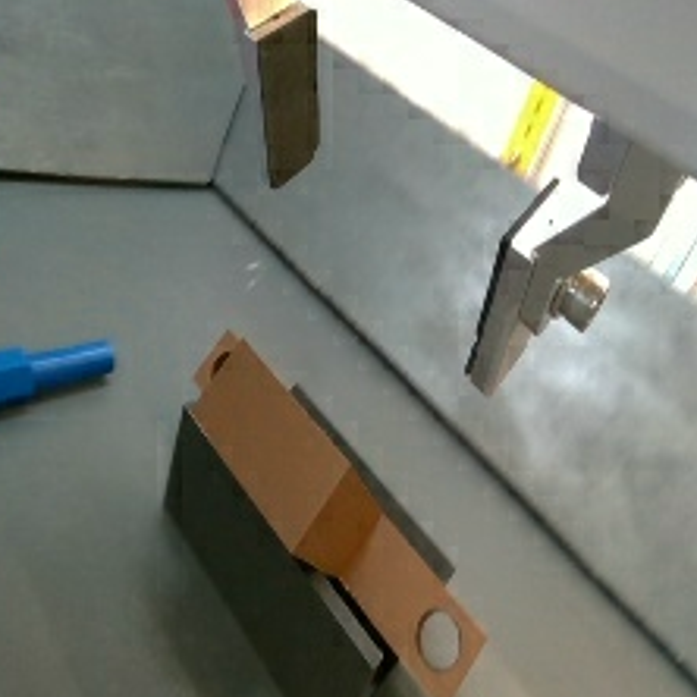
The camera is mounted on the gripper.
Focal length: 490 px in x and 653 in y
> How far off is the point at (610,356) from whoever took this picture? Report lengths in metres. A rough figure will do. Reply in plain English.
The camera is separated from the point at (610,356) by 0.40 m.
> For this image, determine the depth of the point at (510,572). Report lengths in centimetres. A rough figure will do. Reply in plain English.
Measured from the camera, the point at (510,572) is 32 cm away.
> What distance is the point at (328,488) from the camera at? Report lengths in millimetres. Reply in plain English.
The distance from the camera to the point at (328,488) is 168 mm.
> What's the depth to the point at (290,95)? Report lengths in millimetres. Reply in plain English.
Looking through the camera, the point at (290,95) is about 146 mm away.
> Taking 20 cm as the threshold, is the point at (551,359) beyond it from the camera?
Yes
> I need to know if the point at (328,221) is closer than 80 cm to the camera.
Yes
